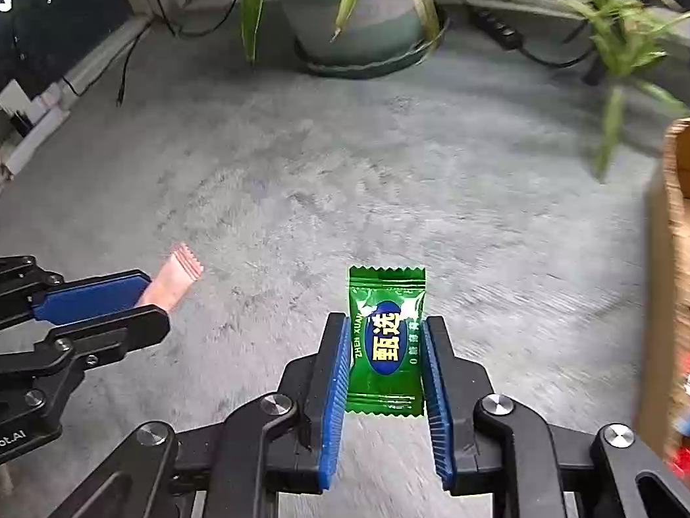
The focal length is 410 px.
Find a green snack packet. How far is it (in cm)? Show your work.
Position in the image: (386, 300)
Endpoints: (385, 413), (387, 268)
Apparent size = sqrt((387 - 385)**2 + (413 - 268)**2) = 145 px
True size ~ 4.7 cm
Distance = focal length * true size / apparent size = 410 * 4.7 / 145 = 13.3 cm
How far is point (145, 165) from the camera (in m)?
0.341
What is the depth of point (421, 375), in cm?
11.1
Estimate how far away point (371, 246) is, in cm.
24.0
